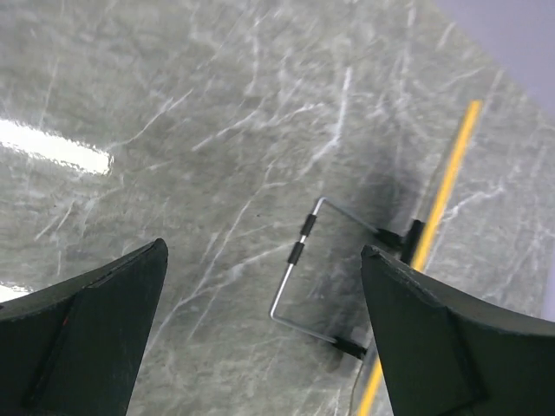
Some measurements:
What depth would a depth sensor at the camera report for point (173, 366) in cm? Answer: About 33 centimetres.
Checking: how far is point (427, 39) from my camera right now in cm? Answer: About 49 centimetres.
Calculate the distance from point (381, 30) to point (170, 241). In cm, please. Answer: About 38 centimetres.
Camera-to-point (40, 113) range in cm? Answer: About 26 centimetres.
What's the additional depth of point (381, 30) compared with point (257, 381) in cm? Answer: About 7 centimetres.
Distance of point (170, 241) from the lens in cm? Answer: About 32 centimetres.
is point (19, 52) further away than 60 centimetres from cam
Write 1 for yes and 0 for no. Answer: 0
